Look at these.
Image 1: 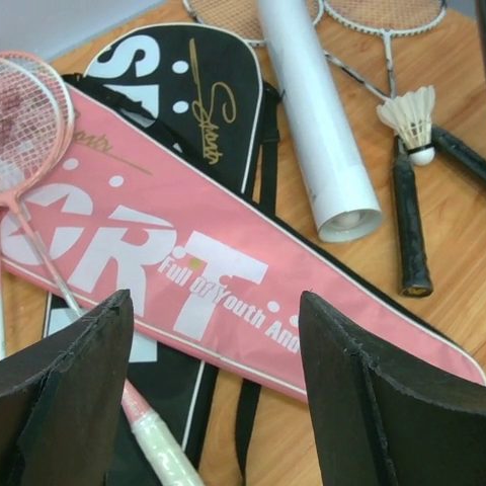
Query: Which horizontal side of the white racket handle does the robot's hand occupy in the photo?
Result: right
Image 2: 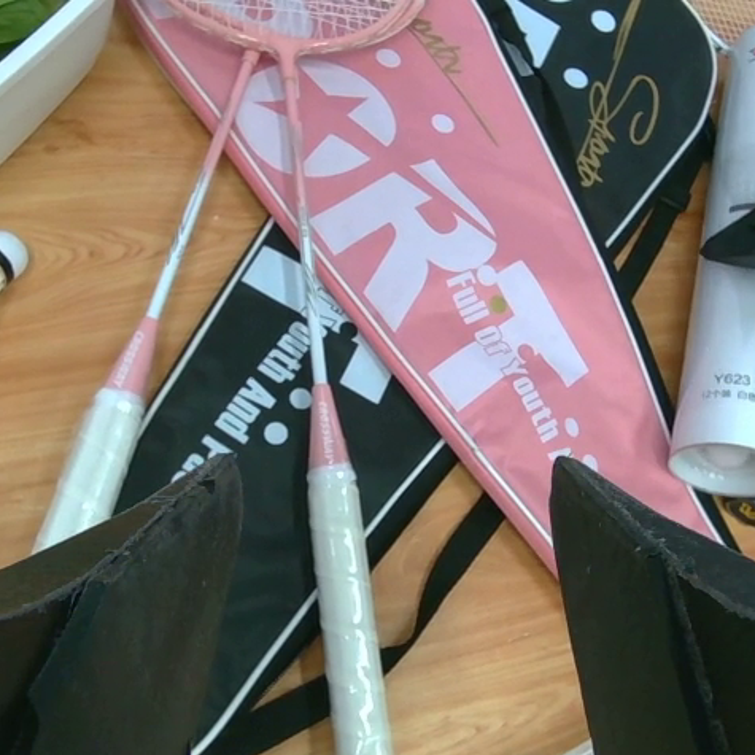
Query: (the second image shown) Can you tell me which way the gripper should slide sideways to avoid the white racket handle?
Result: right
